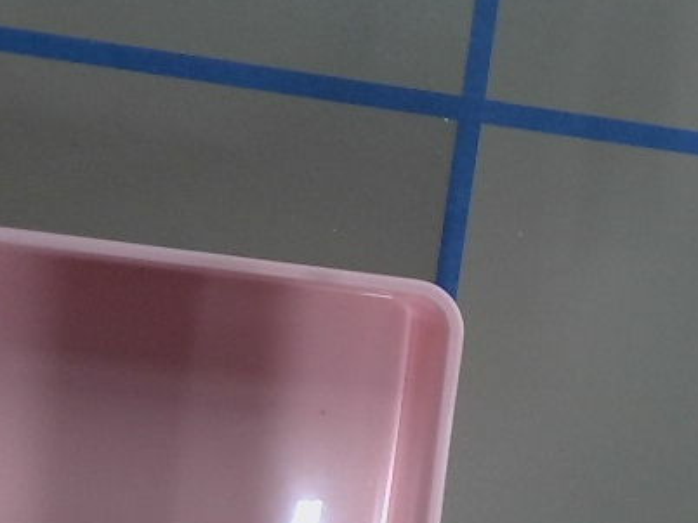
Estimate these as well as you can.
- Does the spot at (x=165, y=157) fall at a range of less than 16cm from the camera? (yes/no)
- No
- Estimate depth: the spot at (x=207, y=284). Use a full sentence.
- From the look of it, the spot at (x=207, y=284) is 34.2cm from the camera.
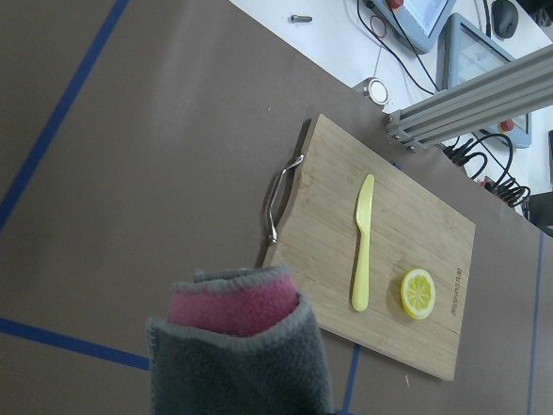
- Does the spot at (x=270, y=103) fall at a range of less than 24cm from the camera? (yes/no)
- No
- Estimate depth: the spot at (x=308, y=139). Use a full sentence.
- From the look of it, the spot at (x=308, y=139) is 52.6cm from the camera.
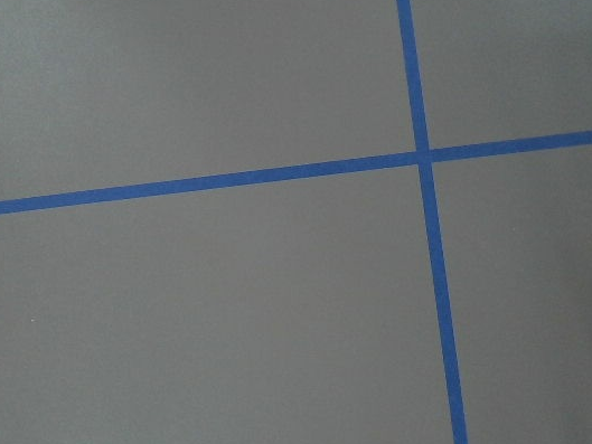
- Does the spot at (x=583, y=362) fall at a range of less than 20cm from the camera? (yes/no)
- No
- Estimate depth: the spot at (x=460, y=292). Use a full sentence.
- From the look of it, the spot at (x=460, y=292) is 38.5cm from the camera.
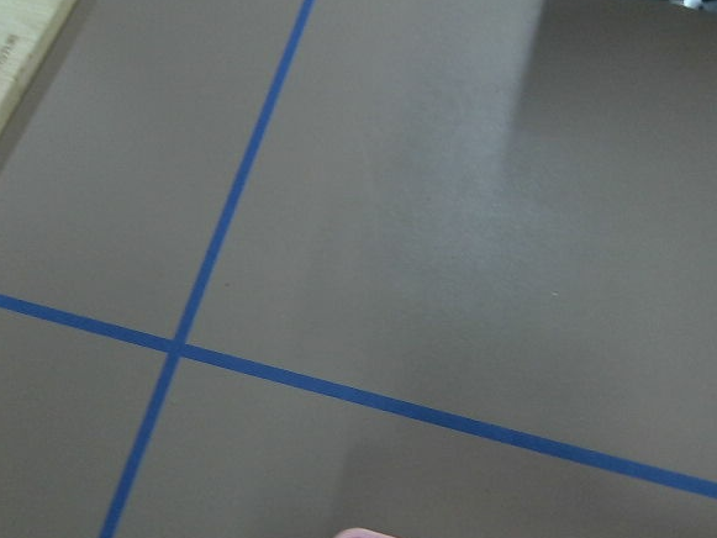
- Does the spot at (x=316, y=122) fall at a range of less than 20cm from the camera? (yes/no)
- No
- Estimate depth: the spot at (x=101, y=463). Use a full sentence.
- From the look of it, the spot at (x=101, y=463) is 40.7cm from the camera.
